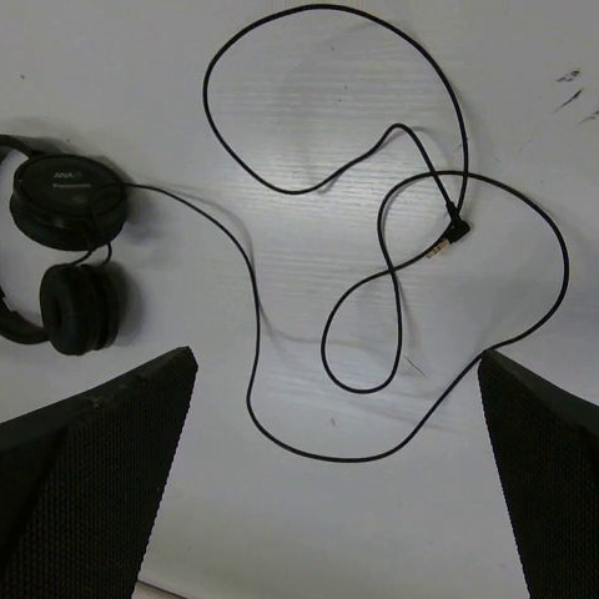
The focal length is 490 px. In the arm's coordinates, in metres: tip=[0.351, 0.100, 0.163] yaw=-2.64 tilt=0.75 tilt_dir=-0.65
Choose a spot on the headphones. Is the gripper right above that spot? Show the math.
Headphones: at (66, 200)
Going straight down, the gripper lands at: (438, 281)
Offset right in the picture ~ -0.231 m
Offset up in the picture ~ 0.047 m
Picture right, in the arm's axes = (cos(yaw), sin(yaw)) = (cos(-2.64), sin(-2.64)) = (-0.877, -0.481)
Picture up, in the arm's axes = (-sin(yaw), cos(yaw)) = (0.481, -0.877)
Move = offset right * picture right + offset up * picture up = -0.231 * (-0.877, -0.481) + 0.047 * (0.481, -0.877) = (0.225, 0.070) m
Target = tip + move = (0.351, 0.100) + (0.225, 0.070) = (0.576, 0.170) m
Distance to move = sqrt(0.225**2 + 0.070**2) = 0.236 m
Lined up (within 0.02 m)? 0.236 >= 0.02, so no
